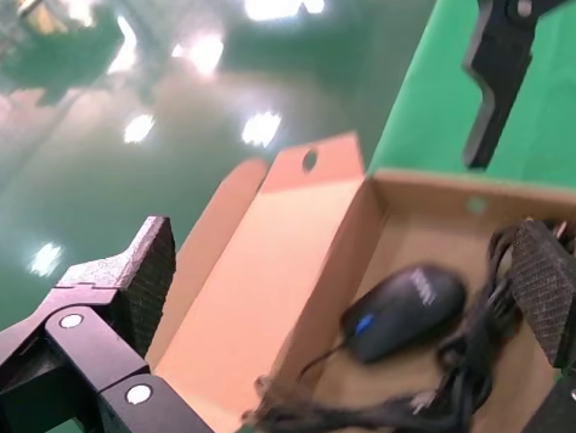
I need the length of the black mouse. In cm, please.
around 11.0 cm
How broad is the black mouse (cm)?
5.8 cm or so.
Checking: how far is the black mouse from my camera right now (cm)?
41.0 cm or so.
